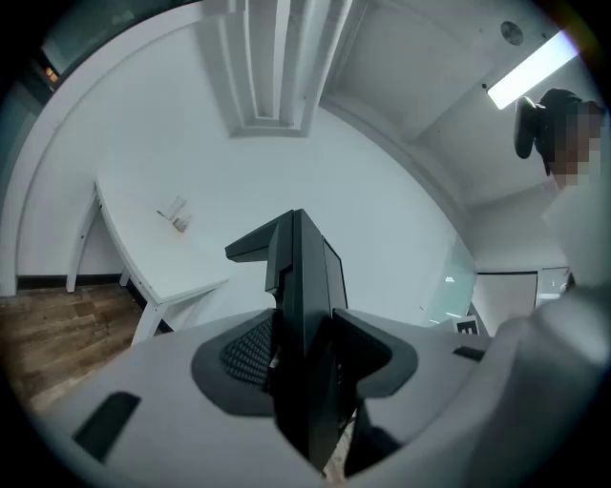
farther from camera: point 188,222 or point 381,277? Point 381,277 lies farther out.
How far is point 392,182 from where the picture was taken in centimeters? It's about 118.1 centimeters away.
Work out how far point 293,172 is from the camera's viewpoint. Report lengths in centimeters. Looks like 101.3 centimeters.
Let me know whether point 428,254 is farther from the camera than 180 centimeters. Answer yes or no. no
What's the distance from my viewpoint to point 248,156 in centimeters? It's about 97.0 centimeters away.
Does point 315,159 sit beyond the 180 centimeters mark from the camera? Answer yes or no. no
